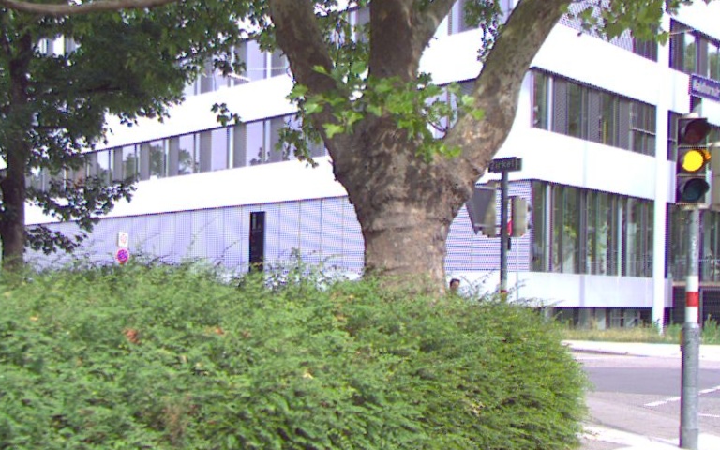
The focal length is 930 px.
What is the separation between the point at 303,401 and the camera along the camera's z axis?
584cm

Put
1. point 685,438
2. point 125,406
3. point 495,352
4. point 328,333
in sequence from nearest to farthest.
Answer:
point 125,406
point 328,333
point 495,352
point 685,438

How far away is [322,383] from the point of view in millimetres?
5969

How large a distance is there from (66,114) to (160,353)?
15768mm

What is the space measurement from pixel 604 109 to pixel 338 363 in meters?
35.4

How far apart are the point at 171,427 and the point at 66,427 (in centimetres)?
77

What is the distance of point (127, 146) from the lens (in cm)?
5461

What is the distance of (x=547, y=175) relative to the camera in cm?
3436

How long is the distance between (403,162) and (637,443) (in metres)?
3.58

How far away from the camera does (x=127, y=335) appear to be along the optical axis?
6250 mm

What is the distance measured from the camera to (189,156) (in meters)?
48.7

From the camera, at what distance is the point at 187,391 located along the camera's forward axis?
5.75 meters

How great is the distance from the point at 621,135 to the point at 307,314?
110ft

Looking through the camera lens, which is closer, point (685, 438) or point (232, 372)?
point (232, 372)

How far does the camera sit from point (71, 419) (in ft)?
17.5

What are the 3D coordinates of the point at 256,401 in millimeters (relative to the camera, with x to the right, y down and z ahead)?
(-654, 1072, 5809)

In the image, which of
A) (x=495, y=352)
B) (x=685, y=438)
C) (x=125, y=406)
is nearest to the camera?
(x=125, y=406)

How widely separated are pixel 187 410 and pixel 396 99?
307cm

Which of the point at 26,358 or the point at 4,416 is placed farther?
the point at 26,358

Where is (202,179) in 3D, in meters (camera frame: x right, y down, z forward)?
(-7.67, -2.16, 45.00)

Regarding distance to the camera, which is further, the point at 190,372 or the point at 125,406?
the point at 190,372

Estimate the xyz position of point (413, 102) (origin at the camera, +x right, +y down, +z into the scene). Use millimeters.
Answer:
(409, -944, 7777)

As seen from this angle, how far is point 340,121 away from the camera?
7266 millimetres
